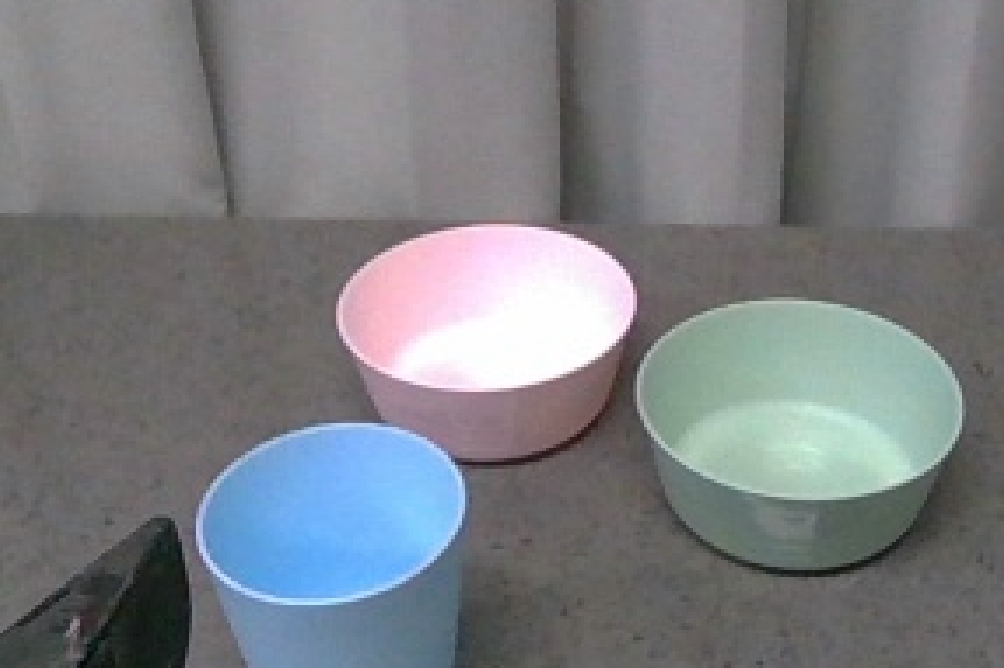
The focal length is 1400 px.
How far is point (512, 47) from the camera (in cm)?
66.8
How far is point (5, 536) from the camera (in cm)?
51.1
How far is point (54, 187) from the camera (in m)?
0.709
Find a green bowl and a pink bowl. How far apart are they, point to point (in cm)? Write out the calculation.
Green bowl: at (799, 417), depth ≈ 55.5 cm
Pink bowl: at (488, 330), depth ≈ 60.9 cm
Difference in the image plane ≈ 13.3 cm
Depth difference = 60.9 − 55.5 = 5.4 cm
Straight-line distance = √(difference in the image plane² + depth difference²) = √(13.3² + 5.4²) = 14.4 cm
